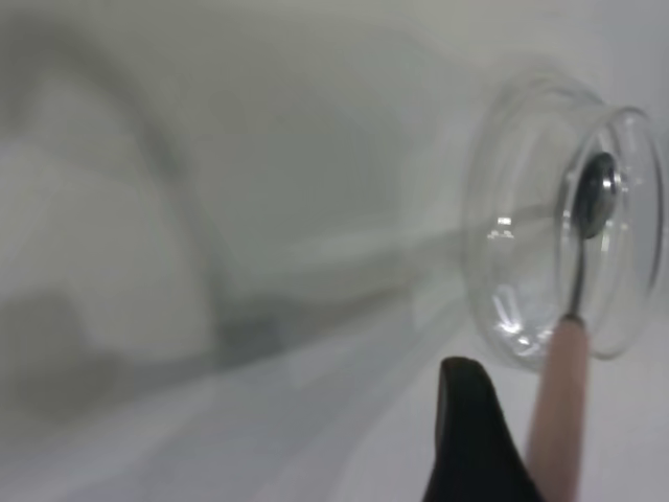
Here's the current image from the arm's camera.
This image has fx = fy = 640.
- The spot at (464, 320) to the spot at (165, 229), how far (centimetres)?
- 10.2 centimetres.
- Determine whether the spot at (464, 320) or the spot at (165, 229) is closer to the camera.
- The spot at (165, 229).
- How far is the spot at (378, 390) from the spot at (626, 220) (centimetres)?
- 15.0 centimetres.
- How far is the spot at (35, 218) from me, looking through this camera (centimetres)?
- 10.4 centimetres.
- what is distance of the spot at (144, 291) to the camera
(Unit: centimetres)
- 11.8 centimetres.
